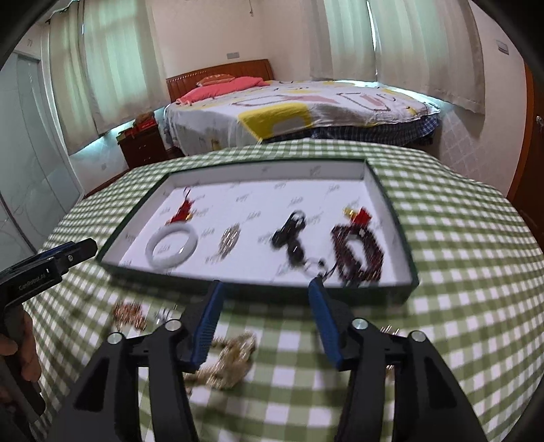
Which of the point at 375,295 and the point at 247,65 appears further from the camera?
the point at 247,65

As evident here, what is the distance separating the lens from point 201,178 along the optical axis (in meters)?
0.332

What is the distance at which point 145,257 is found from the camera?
22.9 centimetres

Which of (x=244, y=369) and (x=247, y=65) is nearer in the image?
(x=244, y=369)

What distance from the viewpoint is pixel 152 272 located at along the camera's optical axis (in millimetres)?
161

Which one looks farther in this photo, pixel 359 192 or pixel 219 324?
pixel 359 192

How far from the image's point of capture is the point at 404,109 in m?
0.769

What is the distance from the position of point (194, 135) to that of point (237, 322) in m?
0.968

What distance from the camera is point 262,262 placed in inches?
7.84

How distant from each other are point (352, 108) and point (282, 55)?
85.27 inches

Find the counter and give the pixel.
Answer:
[459, 271]

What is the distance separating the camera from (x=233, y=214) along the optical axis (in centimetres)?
26.4

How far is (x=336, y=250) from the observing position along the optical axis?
0.190 m

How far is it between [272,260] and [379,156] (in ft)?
1.207

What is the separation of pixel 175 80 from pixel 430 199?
2.586 meters

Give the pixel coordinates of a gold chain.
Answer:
[228, 363]

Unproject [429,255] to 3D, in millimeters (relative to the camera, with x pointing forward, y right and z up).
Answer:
(169, 174, -23)

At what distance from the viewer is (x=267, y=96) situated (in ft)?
2.544

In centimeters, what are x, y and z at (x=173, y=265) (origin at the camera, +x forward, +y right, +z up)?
(21.1, -10.0, -3.5)
